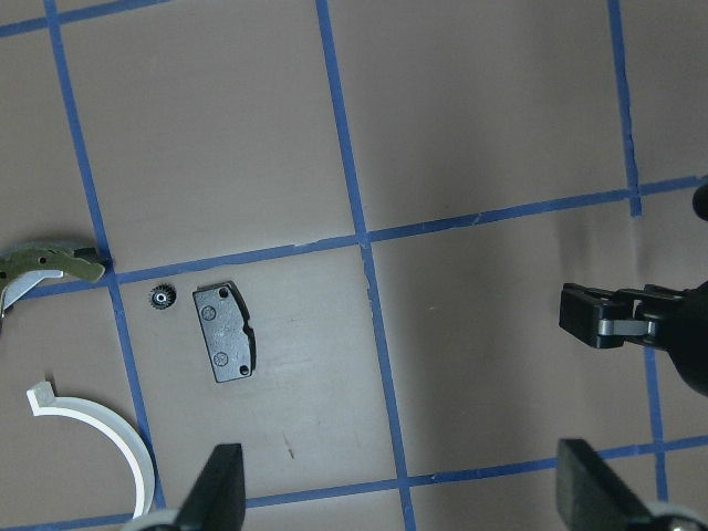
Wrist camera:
please estimate depth for the surface at (8, 279)
(in centimeters)
46.5
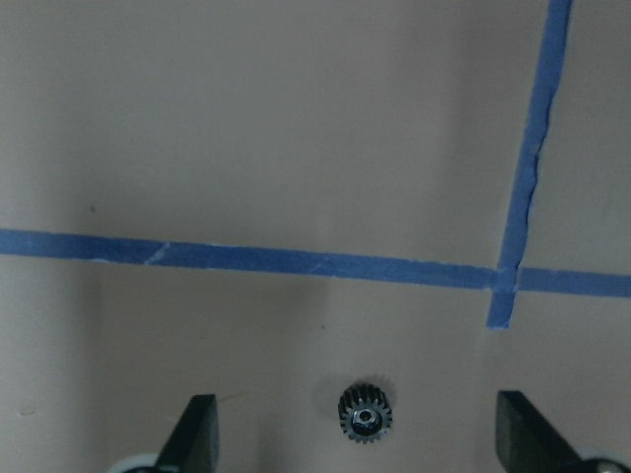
please estimate depth for the surface at (17, 88)
(in centimeters)
16.0
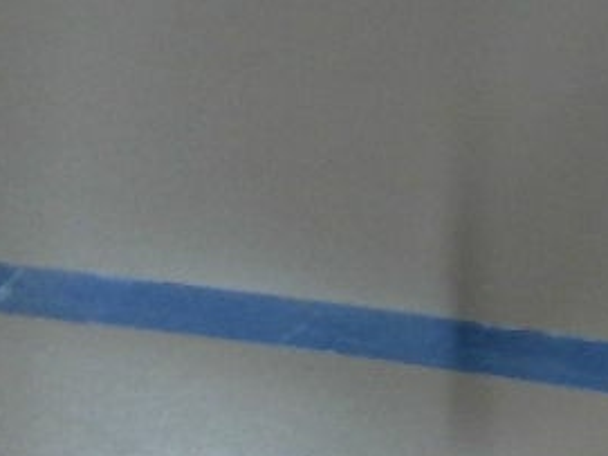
please estimate depth for the surface at (597, 340)
(in centimeters)
19.5
